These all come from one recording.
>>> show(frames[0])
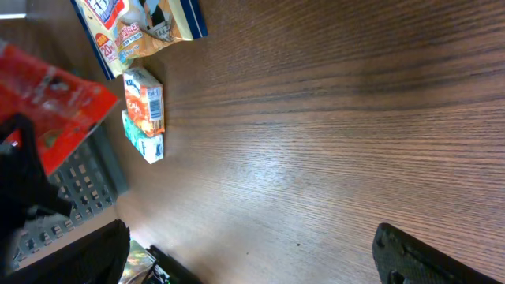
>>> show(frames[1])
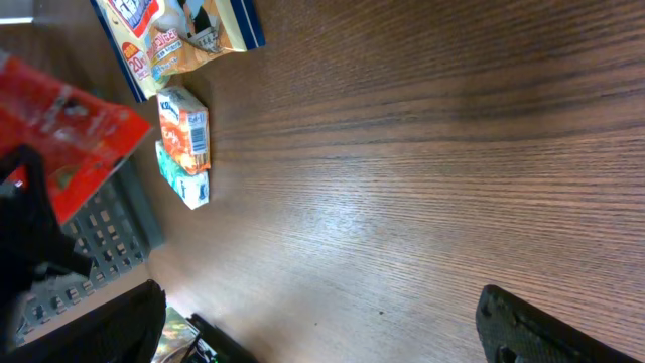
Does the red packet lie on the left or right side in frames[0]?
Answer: left
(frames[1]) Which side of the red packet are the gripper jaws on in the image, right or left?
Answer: right
